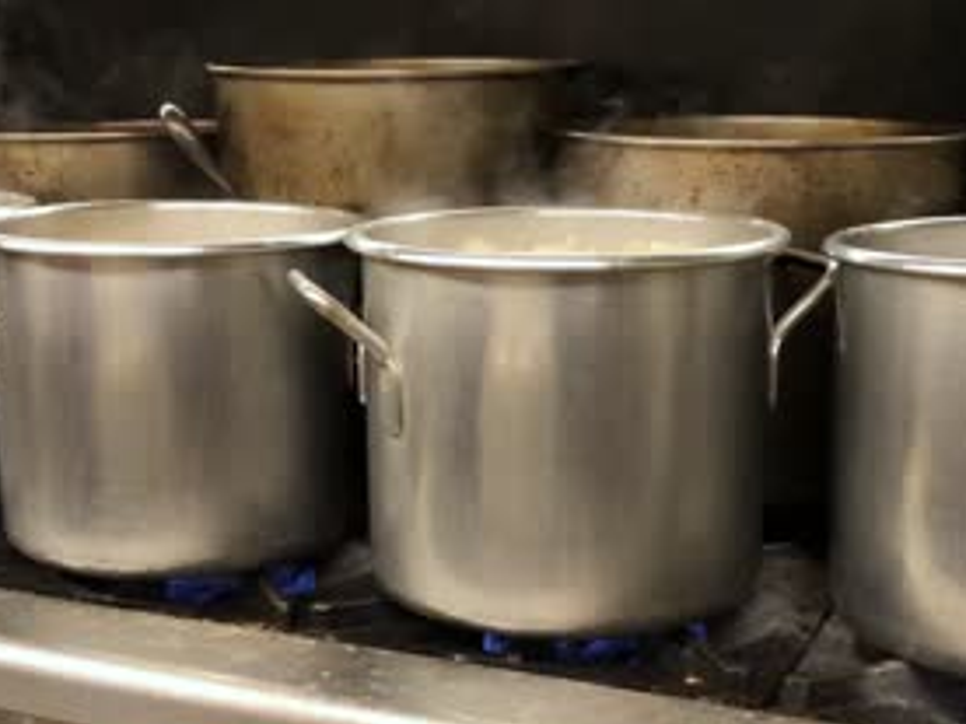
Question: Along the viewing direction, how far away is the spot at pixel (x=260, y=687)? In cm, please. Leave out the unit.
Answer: 188.1

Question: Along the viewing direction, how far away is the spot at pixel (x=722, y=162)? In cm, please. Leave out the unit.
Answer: 208.9

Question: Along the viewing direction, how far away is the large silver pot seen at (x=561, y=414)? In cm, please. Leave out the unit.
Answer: 186.6

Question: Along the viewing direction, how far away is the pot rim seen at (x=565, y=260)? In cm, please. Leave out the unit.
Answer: 183.2

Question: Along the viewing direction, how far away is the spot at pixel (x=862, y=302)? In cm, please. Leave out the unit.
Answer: 187.0

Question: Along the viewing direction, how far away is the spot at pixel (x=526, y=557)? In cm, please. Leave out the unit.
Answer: 189.4

